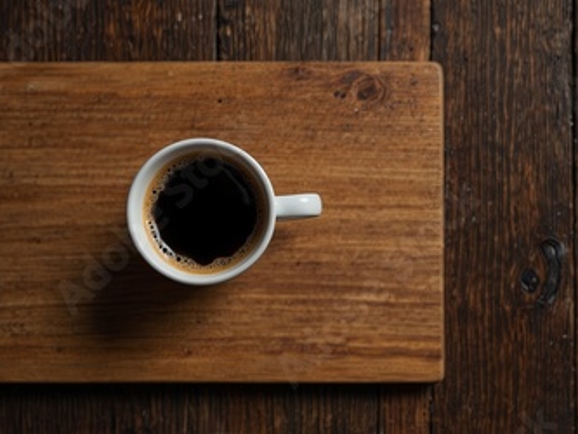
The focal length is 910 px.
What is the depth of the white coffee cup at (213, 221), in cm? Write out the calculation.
Opposite edges: (126, 211), (323, 211)
Real span ~ 12.9 cm
Span in pixels = 323 - 126 = 197 px
Depth = focal length * real span / span in pixels = 910 * 12.9 / 197 = 59.6 cm
